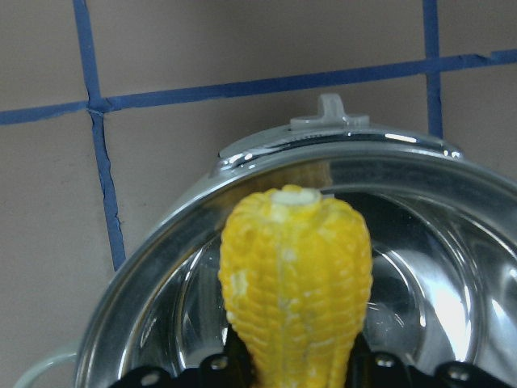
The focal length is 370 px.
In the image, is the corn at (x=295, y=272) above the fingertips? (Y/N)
Y.
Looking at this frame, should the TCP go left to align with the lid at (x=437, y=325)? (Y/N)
N
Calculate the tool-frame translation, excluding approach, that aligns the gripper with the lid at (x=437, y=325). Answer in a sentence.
Aligning the claw with the lid at (x=437, y=325) in gripper coordinates takes 10.1 centimetres to the right and 3.6 centimetres down.
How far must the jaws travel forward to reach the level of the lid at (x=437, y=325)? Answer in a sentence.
To be level with the lid at (x=437, y=325), the gripper must still advance 7.9 centimetres.
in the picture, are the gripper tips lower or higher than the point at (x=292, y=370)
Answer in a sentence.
The gripper tips are higher in the picture.
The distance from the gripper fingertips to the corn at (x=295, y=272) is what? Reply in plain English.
Straight-line range from the fingertips to the corn at (x=295, y=272): 5.4 centimetres.
